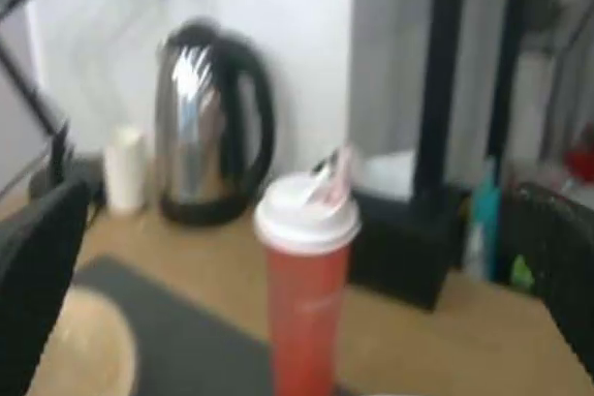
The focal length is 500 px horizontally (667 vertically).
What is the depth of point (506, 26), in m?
1.138
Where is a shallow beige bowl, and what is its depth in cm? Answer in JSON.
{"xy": [80, 394], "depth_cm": 52.0}
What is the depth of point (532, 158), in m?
1.532
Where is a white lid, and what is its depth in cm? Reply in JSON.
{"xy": [297, 223], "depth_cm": 42.0}
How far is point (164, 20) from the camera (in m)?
0.934
